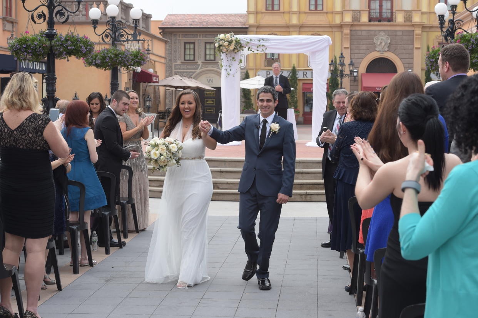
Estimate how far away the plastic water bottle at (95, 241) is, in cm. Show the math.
Edges: (94, 231), (95, 250)
True size ≈ 24.9 cm
Size in the image = sqrt((95 - 94)^2 + (250 - 231)^2) = 19 px
Focal length ≈ 580 px
Distance = focal length * true size / size in the image = 580 * 24.9 / 19 = 760.1 cm
